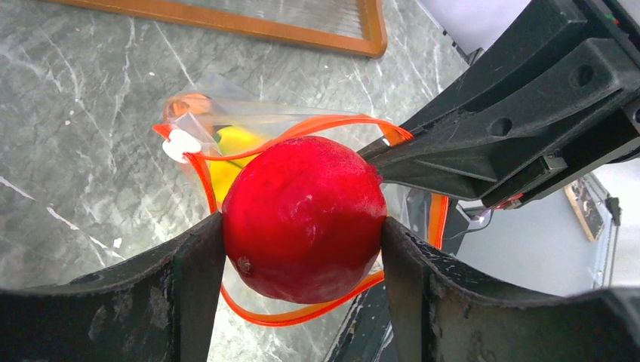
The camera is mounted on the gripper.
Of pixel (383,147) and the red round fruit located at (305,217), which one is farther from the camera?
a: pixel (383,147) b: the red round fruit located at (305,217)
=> a: pixel (383,147)
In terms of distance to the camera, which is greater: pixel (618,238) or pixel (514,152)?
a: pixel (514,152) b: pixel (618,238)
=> b: pixel (618,238)
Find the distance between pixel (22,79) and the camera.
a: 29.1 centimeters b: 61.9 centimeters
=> a: 29.1 centimeters
